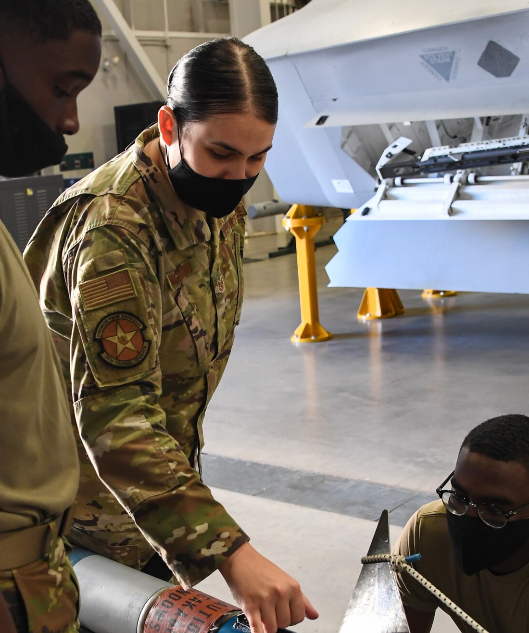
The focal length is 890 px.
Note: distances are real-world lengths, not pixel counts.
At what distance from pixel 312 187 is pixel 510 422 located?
17.3ft

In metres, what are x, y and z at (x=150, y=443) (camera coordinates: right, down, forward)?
(-0.17, 0.19, 1.35)

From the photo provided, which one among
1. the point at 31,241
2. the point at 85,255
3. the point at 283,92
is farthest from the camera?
the point at 283,92

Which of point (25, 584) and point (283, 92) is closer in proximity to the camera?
point (25, 584)

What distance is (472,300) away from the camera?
26.4 feet

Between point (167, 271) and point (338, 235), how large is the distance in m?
4.74

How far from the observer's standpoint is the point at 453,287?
18.8 feet

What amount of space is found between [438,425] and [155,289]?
3293 millimetres

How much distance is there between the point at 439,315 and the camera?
294 inches

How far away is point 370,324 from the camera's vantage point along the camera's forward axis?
7344mm

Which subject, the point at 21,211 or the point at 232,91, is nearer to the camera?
the point at 232,91

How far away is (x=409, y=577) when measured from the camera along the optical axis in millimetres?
1791

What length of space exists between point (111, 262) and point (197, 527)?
1.48 ft

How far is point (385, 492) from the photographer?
3.76 metres

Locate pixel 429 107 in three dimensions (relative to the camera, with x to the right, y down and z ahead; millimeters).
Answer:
(1024, -1300, 5711)

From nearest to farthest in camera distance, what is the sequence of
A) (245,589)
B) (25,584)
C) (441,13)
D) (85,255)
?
(25,584)
(245,589)
(85,255)
(441,13)

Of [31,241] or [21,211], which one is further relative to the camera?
[21,211]

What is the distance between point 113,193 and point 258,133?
0.28 m

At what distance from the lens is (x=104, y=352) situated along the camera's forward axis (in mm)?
1377

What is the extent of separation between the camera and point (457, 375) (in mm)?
5520

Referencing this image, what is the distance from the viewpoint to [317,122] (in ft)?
20.8

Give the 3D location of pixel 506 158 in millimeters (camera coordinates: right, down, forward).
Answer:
(1477, -960, 5612)

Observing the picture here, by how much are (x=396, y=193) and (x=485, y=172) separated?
2.21 ft
